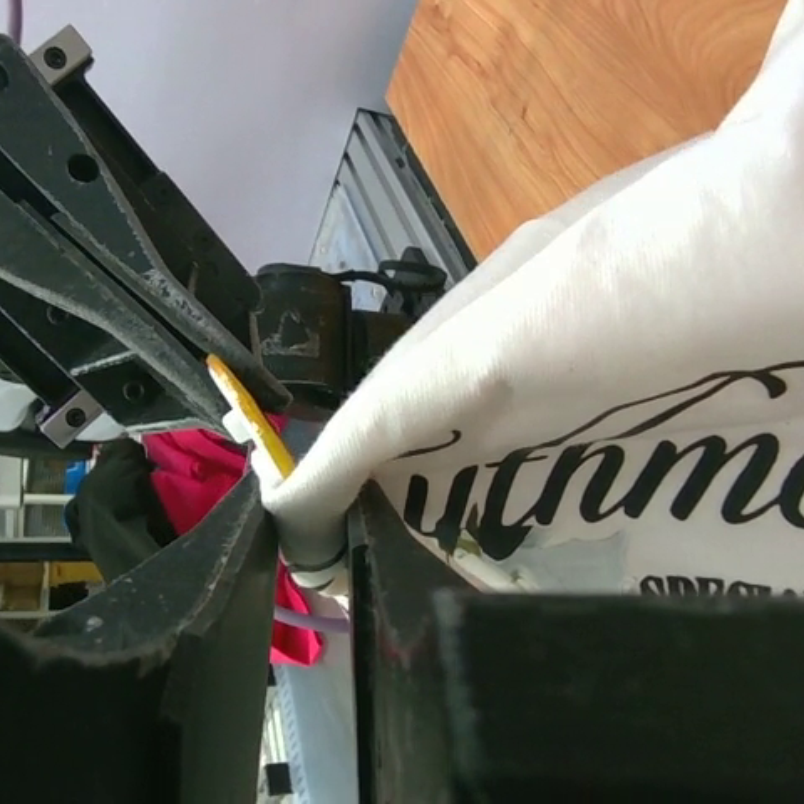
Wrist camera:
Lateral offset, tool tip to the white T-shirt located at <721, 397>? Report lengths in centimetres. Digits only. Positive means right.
+7
